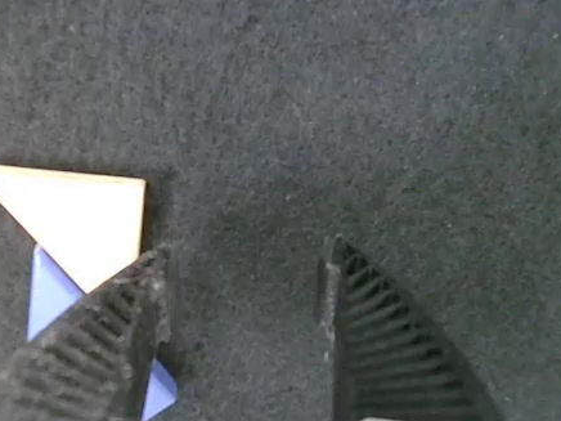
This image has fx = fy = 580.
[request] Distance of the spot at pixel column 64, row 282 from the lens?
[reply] Roughly 127 millimetres
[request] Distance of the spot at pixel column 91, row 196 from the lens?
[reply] Roughly 121 millimetres
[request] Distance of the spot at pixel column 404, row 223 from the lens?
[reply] Roughly 138 millimetres
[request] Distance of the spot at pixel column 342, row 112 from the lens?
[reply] Roughly 129 millimetres
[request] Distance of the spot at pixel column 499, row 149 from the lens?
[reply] Roughly 136 millimetres
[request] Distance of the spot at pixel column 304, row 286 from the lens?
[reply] Roughly 140 millimetres
